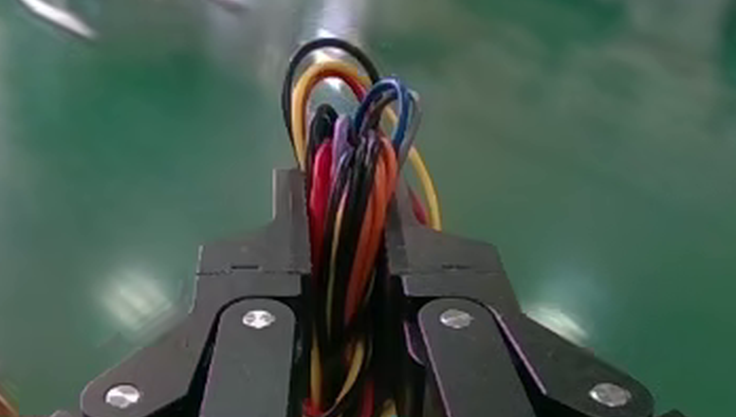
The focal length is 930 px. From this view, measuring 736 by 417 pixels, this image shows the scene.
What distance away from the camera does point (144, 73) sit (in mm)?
3389

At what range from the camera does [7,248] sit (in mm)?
2252

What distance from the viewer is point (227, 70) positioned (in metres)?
3.527

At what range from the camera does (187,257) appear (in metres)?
2.352

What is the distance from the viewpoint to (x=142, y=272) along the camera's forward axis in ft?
7.427

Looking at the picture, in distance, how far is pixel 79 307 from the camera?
2.096 metres

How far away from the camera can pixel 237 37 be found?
3.866 metres

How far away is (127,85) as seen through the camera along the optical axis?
10.694ft
